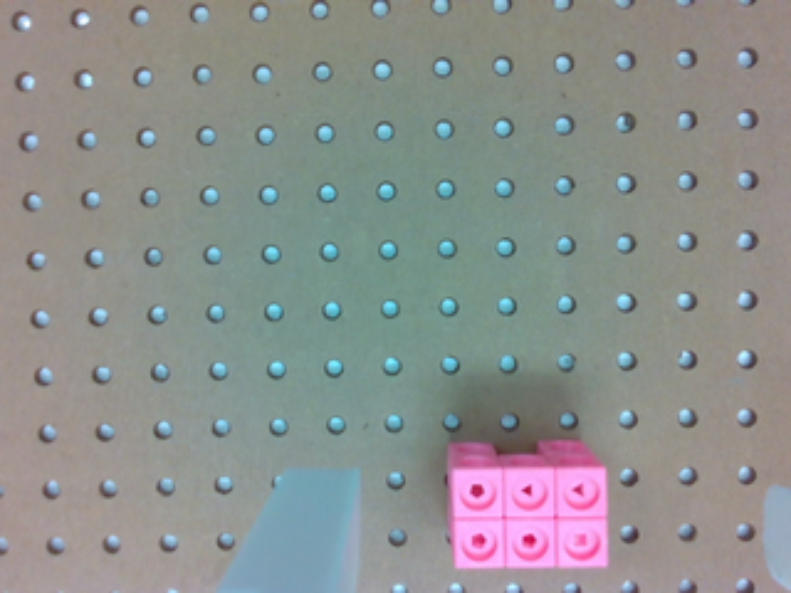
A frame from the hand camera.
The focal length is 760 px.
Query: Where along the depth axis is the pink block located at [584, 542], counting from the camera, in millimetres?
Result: About 295mm.
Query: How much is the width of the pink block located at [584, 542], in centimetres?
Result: About 1.8cm.
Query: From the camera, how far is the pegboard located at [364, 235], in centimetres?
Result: About 32.5cm.
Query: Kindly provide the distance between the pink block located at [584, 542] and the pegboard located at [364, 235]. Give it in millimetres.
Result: About 152mm.
